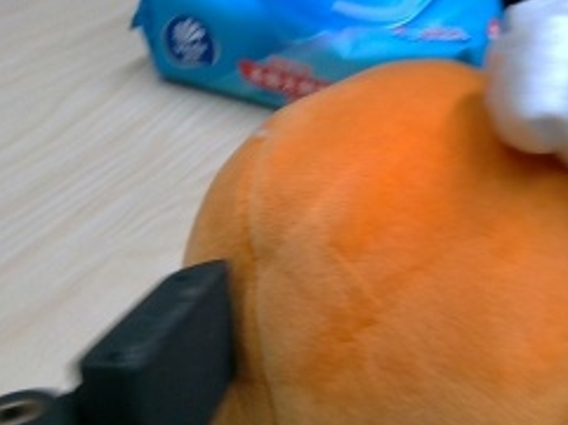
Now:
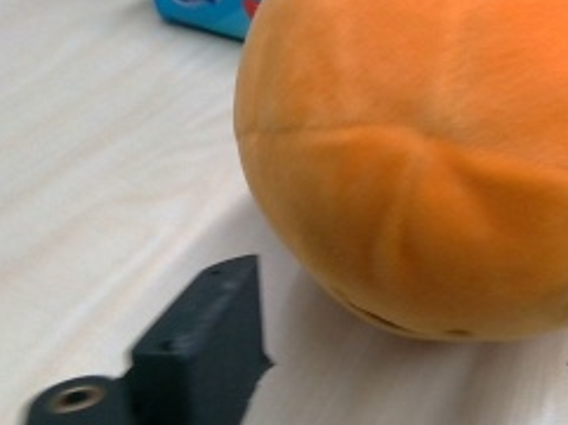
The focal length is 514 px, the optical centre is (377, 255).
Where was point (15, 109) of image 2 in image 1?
[21, 167]
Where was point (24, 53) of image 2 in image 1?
[29, 111]
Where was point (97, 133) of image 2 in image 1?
[101, 189]
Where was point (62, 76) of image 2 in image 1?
[66, 134]
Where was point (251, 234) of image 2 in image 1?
hidden
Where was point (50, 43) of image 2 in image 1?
[53, 102]
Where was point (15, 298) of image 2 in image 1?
[27, 352]
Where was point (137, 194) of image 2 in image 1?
[141, 249]
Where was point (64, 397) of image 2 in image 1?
on the gripper
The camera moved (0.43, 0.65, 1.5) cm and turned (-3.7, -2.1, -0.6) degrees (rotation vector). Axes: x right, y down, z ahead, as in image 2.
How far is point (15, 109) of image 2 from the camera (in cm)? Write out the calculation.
Match in image 1: (21, 167)
Lens distortion: small
With the camera's turn undone = (21, 167) rotated by (3.7, 2.1, 0.6) degrees = (45, 131)
Shift in x = 45 − 15 = 30 px
Pixels from centre = 45 − 377 = -332 px
Depth = (focal length × move right − pixels from centre × move ahead) ÷ shift = (514 × 0.43 − (-332) × 1.5) ÷ 30 = (221.02 − (-498)) ÷ 30 = 719.02 ÷ 30 = 24.0 cm
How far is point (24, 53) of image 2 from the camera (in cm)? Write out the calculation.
Match in image 1: (29, 111)
Lens distortion: small
With the camera's turn undone = (29, 111) rotated by (3.7, 2.1, 0.6) degrees = (51, 75)
Shift in x = 51 − 24 = 27 px
Pixels from centre = 51 − 377 = -326 px
Depth = (focal length × move right − pixels from centre × move ahead) ÷ shift = (514 × 0.43 − (-326) × 1.5) ÷ 27 = (221.02 − (-489)) ÷ 27 = 710.02 ÷ 27 = 26.3 cm
